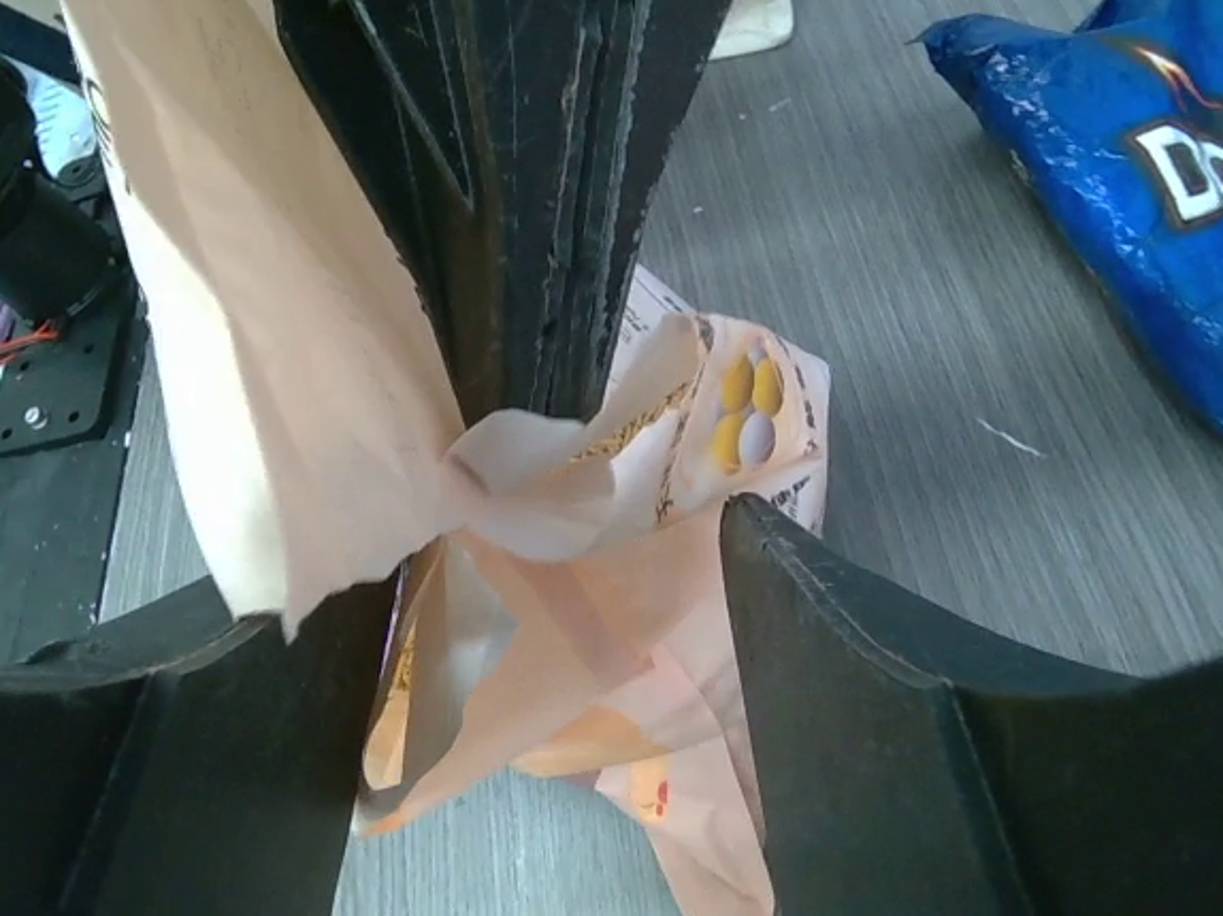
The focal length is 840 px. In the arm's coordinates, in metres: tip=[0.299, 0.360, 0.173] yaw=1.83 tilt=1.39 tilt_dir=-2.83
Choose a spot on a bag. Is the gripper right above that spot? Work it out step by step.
Bag: pixel (1121, 116)
Spot straight below the gripper: (558, 504)
Error right in the image ≈ 0.165 m
Error up in the image ≈ 0.161 m
Image right, in the arm's axes = (cos(yaw), sin(yaw)) = (cos(1.83), sin(1.83)) = (-0.256, 0.967)
Image up, in the arm's axes = (-sin(yaw), cos(yaw)) = (-0.967, -0.256)
Move = error right · image right + error up · image up = 0.165 · (-0.256, 0.967) + 0.161 · (-0.967, -0.256) = (-0.198, 0.118) m
Target = tip + move = (0.299, 0.360) + (-0.198, 0.118) = (0.101, 0.478) m
Length of the move = √((-0.198)² + 0.118²) = 0.230 m
Lined up (within 0.02 m)? 0.230 ≥ 0.02, so no
